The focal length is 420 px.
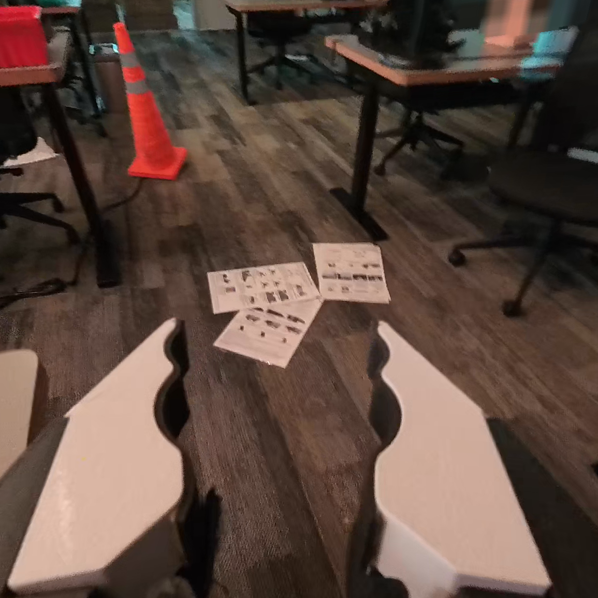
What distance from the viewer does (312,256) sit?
197.6 cm

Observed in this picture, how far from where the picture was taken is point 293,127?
11.320 feet

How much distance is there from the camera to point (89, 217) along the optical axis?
1.798 meters

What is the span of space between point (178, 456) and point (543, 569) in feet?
0.211

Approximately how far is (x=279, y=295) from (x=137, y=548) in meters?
1.683

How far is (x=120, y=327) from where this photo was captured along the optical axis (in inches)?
60.76

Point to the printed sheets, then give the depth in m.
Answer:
(300, 292), 1.754 m

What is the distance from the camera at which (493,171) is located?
5.263 ft

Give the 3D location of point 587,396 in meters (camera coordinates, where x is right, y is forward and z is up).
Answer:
(0.929, 1.347, -0.329)

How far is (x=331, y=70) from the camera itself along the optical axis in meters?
4.810

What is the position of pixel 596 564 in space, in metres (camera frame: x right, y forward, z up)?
(0.045, 0.059, -0.041)

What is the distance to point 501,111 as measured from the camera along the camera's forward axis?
387.5cm

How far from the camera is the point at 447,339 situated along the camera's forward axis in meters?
1.554
